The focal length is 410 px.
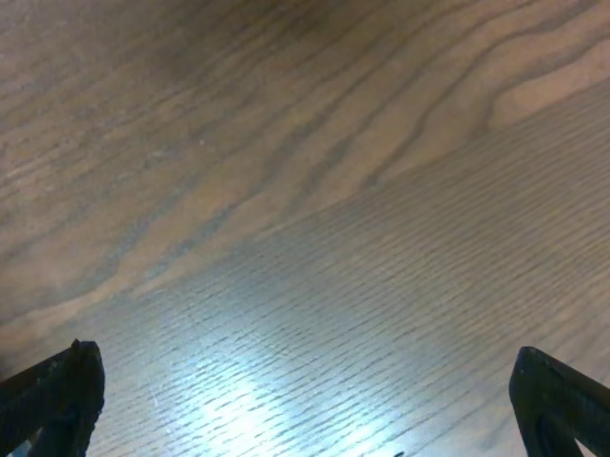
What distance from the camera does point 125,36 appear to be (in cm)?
21.4

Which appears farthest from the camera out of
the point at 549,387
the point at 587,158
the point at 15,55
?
the point at 587,158

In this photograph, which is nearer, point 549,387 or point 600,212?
point 549,387

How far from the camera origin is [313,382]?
9.54 inches

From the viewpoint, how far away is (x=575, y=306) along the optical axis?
0.806 ft

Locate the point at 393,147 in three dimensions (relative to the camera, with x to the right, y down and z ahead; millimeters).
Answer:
(49, -45, 228)

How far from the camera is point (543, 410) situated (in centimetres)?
8.3

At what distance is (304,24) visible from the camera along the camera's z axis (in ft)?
0.715

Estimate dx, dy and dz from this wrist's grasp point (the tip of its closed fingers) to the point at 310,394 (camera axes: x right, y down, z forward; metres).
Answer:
(0.003, 0.063, 0.148)

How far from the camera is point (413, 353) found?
0.244 metres

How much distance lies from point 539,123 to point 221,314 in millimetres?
210

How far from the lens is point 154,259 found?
0.750 feet

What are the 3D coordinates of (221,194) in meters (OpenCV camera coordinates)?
(-0.046, -0.018, 0.226)

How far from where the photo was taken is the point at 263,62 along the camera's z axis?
0.719ft

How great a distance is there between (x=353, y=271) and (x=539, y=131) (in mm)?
132

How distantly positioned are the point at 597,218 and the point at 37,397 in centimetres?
27.8

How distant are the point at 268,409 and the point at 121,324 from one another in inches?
3.86

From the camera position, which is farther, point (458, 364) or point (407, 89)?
point (458, 364)

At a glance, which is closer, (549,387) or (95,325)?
(549,387)

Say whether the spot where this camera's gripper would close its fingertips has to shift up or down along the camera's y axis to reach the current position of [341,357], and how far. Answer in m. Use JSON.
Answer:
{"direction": "down", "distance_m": 0.041}

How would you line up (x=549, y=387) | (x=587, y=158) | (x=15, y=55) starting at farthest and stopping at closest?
(x=587, y=158) → (x=15, y=55) → (x=549, y=387)

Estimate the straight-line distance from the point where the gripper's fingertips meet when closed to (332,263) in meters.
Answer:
0.141

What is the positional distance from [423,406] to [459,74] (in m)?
0.195

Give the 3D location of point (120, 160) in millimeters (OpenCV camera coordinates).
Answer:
(-99, -37, 221)

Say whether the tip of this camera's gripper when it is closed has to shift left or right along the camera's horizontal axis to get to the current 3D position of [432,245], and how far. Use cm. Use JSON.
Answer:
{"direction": "right", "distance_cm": 7.3}

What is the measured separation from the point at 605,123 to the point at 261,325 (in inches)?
9.01

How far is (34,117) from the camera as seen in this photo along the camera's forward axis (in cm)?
21.7
